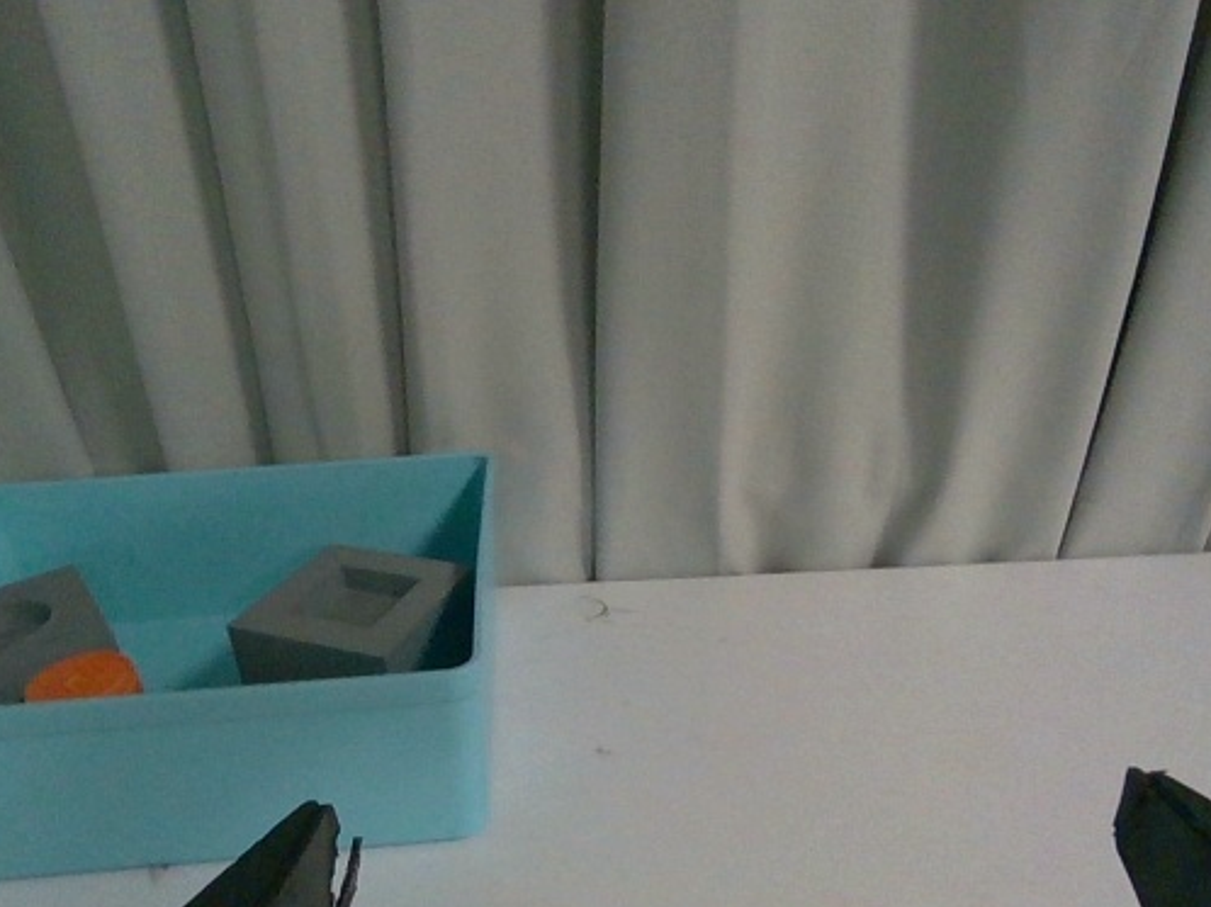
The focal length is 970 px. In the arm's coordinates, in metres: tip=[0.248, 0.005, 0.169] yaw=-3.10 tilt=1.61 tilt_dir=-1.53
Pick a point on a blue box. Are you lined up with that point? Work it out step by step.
Blue box: pixel (8, 810)
Going straight down, the gripper lands: below the picture
Error right in the picture ≈ -0.277 m
Error up in the picture ≈ 0.247 m
Picture right, in the arm's axes = (cos(yaw), sin(yaw)) = (cos(-3.10), sin(-3.10)) = (-0.999, -0.042)
Picture up, in the arm's axes = (-sin(yaw), cos(yaw)) = (0.042, -0.999)
Move = error right × picture right + error up × picture up = -0.277 × (-0.999, -0.042) + 0.247 × (0.042, -0.999) = (0.287, -0.235) m
New position = tip + move = (0.248, 0.005) + (0.287, -0.235) = (0.535, -0.230) m
Length of the move = √(0.287² + (-0.235)²) = 0.371 m
Lined up (within 0.02 m)? 0.371 ≥ 0.02, so no
